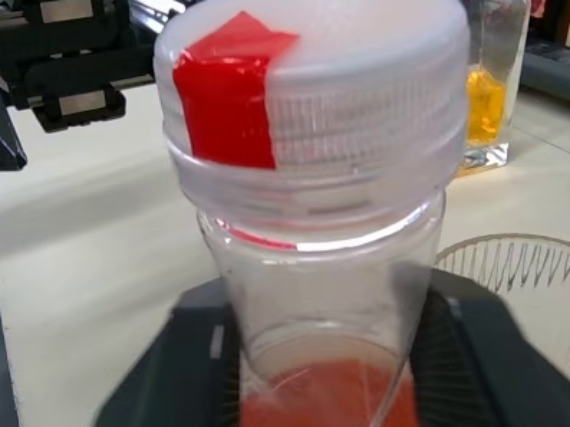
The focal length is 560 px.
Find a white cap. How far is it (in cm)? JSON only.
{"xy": [356, 102], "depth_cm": 6.0}
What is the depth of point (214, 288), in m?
0.092
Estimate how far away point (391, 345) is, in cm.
8.5
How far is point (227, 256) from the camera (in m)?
0.077
